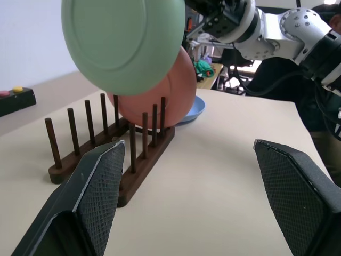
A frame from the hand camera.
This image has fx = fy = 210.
How far is the point at x=308, y=74 away from the pink plate at x=170, y=92 in m?
=> 0.212
The point at x=113, y=160 from the point at x=164, y=88, distance in m?
=> 0.293
Compute the depth of the pink plate at x=170, y=92 in camera coordinates. (in m)
=> 0.368
distance from camera to the point at x=319, y=187 in m?
=> 0.063
Please tell me the depth of the point at x=127, y=208 as seen from the camera. (in m)
=> 0.246
